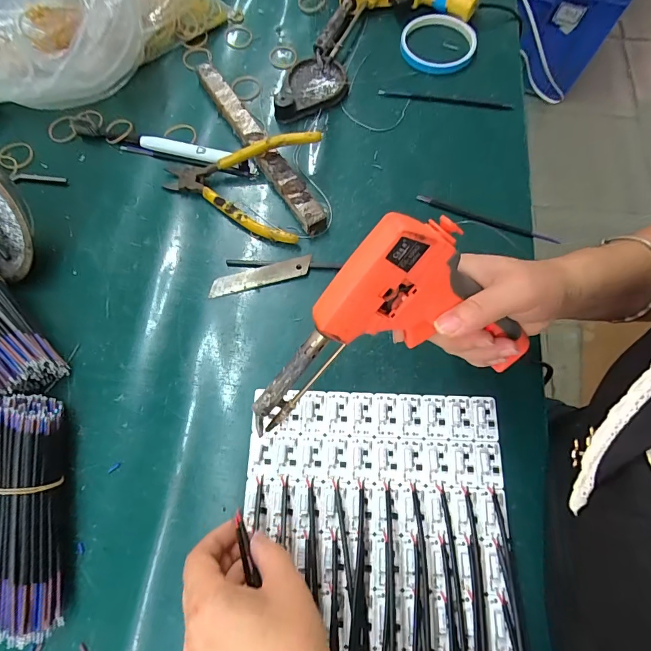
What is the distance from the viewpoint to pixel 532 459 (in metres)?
0.309

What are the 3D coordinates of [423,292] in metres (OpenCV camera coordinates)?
(0.060, -0.020, 0.239)

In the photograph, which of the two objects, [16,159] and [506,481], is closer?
[506,481]

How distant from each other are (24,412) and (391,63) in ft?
1.594

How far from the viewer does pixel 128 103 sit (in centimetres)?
41.4

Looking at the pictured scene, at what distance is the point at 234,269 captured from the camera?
36.4cm

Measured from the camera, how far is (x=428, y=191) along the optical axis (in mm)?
395

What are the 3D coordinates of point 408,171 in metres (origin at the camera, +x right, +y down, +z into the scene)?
(0.085, -0.158, 0.403)

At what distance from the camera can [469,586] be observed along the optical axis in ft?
0.923

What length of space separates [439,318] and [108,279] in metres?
0.298

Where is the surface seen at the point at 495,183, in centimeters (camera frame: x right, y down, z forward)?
(17.5, -14.6, 40.4)

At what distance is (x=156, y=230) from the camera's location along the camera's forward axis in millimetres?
375

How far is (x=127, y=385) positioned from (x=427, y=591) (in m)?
0.282

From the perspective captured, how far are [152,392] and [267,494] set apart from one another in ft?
0.417

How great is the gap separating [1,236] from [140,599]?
1.095 ft

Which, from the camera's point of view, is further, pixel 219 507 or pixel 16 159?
pixel 16 159

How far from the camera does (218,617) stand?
20.4 cm

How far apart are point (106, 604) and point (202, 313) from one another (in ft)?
0.741

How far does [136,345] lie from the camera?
1.120 ft

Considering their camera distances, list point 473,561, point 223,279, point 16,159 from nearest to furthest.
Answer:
point 473,561
point 223,279
point 16,159

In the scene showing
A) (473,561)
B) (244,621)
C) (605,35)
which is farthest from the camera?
(605,35)

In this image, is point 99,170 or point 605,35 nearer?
point 99,170

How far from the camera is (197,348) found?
1.116ft
